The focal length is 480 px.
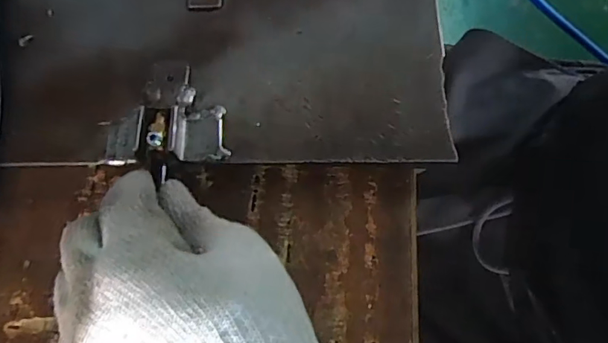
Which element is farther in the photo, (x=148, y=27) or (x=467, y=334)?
(x=467, y=334)

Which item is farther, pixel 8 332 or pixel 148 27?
pixel 148 27

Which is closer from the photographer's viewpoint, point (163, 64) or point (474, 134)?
point (163, 64)

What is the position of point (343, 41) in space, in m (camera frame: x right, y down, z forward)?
(0.024, -0.080, 0.296)

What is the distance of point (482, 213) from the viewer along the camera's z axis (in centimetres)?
44.9

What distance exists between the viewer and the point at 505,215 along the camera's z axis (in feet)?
1.424

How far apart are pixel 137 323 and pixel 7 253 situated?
0.140m

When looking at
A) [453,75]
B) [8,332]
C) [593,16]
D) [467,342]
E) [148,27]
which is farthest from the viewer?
[593,16]

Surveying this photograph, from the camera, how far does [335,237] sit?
0.900ft

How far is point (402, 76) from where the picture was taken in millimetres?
287

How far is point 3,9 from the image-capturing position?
30.4 cm

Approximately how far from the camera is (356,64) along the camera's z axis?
0.291 metres

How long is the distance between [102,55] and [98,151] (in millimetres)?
65

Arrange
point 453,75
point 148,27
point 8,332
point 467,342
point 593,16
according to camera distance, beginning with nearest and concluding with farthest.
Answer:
point 8,332, point 148,27, point 467,342, point 453,75, point 593,16

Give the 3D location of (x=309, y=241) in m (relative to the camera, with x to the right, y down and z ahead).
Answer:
(0.003, 0.039, 0.274)

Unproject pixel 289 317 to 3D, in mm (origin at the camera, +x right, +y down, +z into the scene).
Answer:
(-6, 61, 204)

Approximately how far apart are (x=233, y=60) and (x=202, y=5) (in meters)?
0.043

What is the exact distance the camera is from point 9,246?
0.276 m

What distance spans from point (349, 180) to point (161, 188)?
0.106 m

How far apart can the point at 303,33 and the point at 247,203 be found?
11.0 cm

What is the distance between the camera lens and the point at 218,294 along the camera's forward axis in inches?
7.46

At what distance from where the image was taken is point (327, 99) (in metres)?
0.283

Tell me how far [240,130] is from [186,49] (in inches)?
2.51
